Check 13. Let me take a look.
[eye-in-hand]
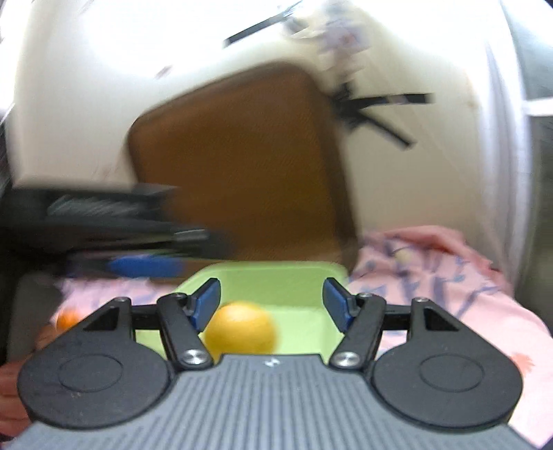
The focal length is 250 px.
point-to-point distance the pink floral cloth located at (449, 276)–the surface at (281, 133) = 0.309 metres.
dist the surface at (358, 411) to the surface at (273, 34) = 0.456 metres.
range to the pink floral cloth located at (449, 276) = 0.276 metres.
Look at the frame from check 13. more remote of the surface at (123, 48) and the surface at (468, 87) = The surface at (123, 48).
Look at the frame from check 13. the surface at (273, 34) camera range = 0.340 metres.
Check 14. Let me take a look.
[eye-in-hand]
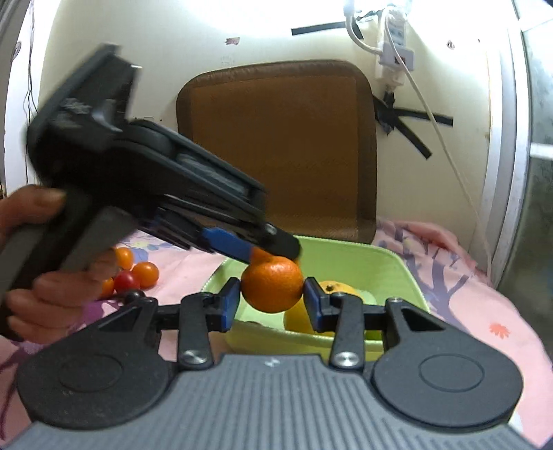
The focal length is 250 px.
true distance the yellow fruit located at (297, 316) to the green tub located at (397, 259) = 0.150 metres.
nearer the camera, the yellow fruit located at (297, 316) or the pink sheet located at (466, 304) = The yellow fruit.
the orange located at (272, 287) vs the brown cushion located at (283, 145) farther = The brown cushion.
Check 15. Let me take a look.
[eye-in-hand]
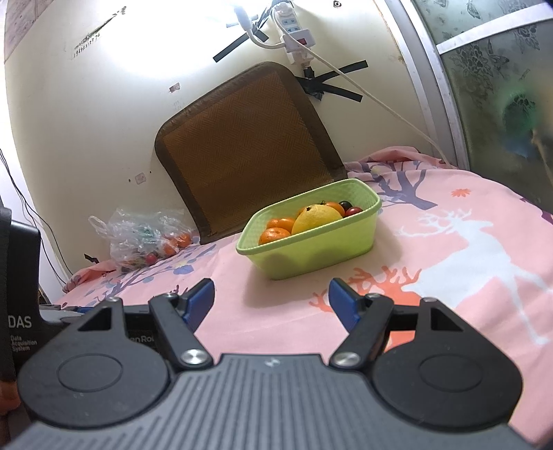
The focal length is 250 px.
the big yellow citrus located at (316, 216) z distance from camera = 0.280 metres.
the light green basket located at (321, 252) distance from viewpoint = 0.269 metres.
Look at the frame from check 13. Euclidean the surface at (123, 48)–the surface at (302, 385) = 0.615 metres.
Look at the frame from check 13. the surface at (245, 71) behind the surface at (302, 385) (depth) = 0.305 metres.
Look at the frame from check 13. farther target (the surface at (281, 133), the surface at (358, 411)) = The surface at (281, 133).
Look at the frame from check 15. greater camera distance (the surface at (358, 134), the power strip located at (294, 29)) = The surface at (358, 134).
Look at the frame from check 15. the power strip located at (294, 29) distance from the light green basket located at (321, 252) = 0.490 metres.
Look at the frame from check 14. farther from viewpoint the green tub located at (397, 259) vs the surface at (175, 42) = The surface at (175, 42).
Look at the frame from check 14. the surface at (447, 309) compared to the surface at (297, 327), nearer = The surface at (297, 327).
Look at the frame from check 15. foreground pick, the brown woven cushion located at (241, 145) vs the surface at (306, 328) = The surface at (306, 328).
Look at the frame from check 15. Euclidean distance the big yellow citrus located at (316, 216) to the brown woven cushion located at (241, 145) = 0.356 metres.
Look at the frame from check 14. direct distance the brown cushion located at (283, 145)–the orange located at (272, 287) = 0.360 metres.
